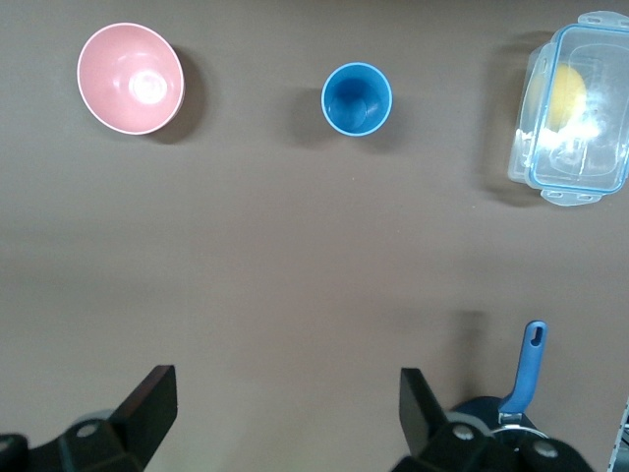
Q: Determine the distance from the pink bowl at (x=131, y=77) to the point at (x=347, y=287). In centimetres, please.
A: 43.6cm
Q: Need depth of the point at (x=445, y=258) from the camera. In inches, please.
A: 23.3in
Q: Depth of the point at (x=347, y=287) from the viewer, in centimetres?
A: 59.8cm
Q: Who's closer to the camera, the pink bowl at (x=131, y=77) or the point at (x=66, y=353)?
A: The pink bowl at (x=131, y=77)
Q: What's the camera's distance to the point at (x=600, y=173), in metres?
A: 0.507m
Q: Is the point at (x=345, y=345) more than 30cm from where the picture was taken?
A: Yes
